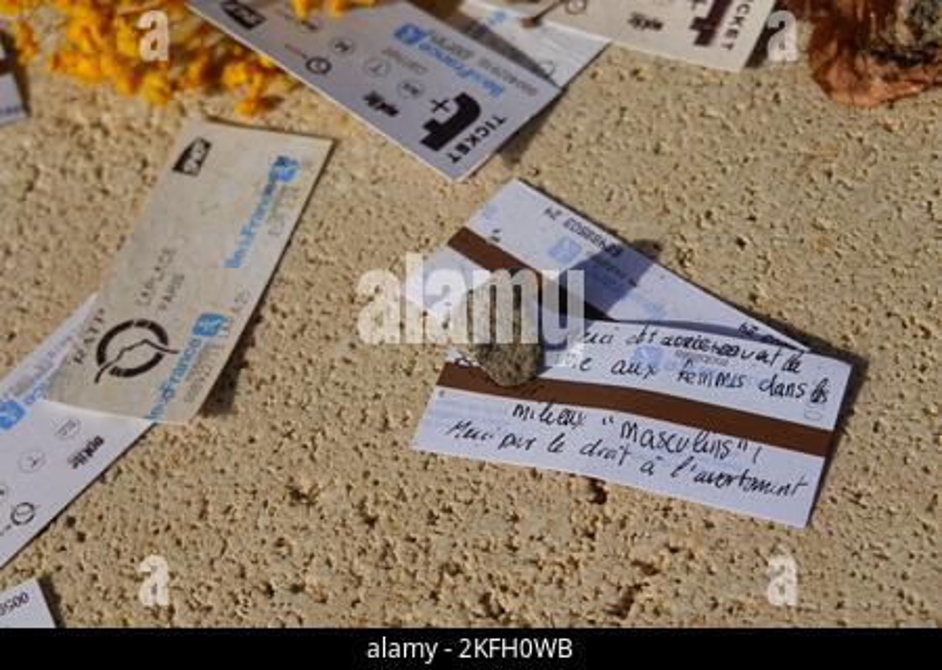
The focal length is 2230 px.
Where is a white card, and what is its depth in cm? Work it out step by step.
Pixel: (587, 252)
Endpoints: (457, 235), (800, 344)
Span in pixels = sqrt((800 - 457)^2 + (344 - 235)^2) = 360 px
Actual span ≈ 5.9 cm
Depth = focal length * actual span / span in pixels = 2230 * 5.9 / 360 = 36.5 cm
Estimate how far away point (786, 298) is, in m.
0.352
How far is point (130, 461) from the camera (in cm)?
36.2
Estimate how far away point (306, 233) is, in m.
0.381
